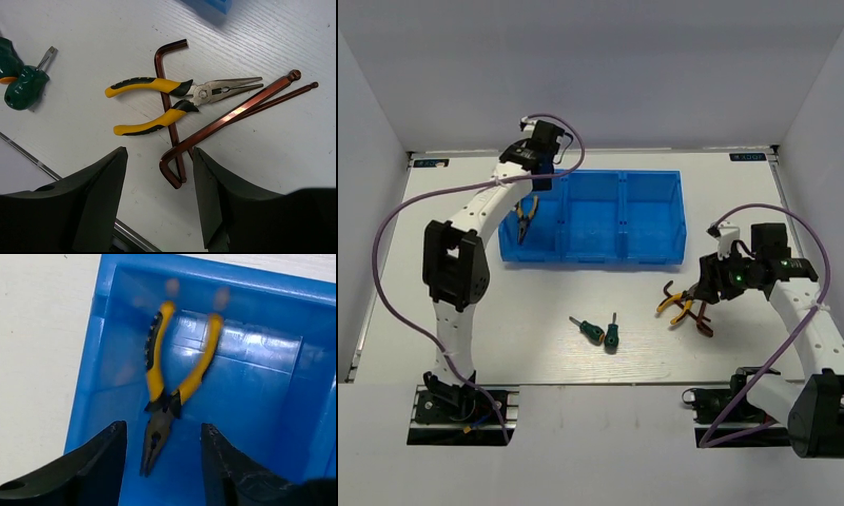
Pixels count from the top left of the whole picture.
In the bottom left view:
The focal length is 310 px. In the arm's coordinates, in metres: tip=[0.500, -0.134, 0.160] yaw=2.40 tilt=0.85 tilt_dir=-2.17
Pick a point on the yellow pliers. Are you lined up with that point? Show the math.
Yellow pliers: at (156, 377)
Where the gripper would land if lowered straight down: (192, 405)
Error right in the picture ≈ -0.030 m
Error up in the picture ≈ 0.025 m
Picture right, in the arm's axes = (cos(yaw), sin(yaw)) = (cos(2.40), sin(2.40)) = (-0.737, 0.675)
Picture up, in the arm's axes = (-sin(yaw), cos(yaw)) = (-0.675, -0.737)
Move = error right × picture right + error up × picture up = -0.030 × (-0.737, 0.675) + 0.025 × (-0.675, -0.737) = (0.005, -0.039) m
Target = tip + move = (0.500, -0.134) + (0.005, -0.039) = (0.505, -0.173) m
Distance to move = √(0.005² + (-0.039)²) = 0.039 m
Lined up (within 0.02 m)? 0.039 ≥ 0.02, so no
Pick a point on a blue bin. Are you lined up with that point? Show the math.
Blue bin: at (88, 376)
Where the gripper would land if lowered straight down: (192, 405)
Error right in the picture ≈ -0.053 m
Error up in the picture ≈ 0.026 m
Picture right, in the arm's axes = (cos(yaw), sin(yaw)) = (cos(2.40), sin(2.40)) = (-0.737, 0.675)
Picture up, in the arm's axes = (-sin(yaw), cos(yaw)) = (-0.675, -0.737)
Move = error right × picture right + error up × picture up = -0.053 × (-0.737, 0.675) + 0.026 × (-0.675, -0.737) = (0.022, -0.055) m
Target = tip + move = (0.500, -0.134) + (0.022, -0.055) = (0.522, -0.189) m
Distance to move = √(0.022² + (-0.055)²) = 0.059 m
Lined up (within 0.02 m)? 0.059 ≥ 0.02, so no
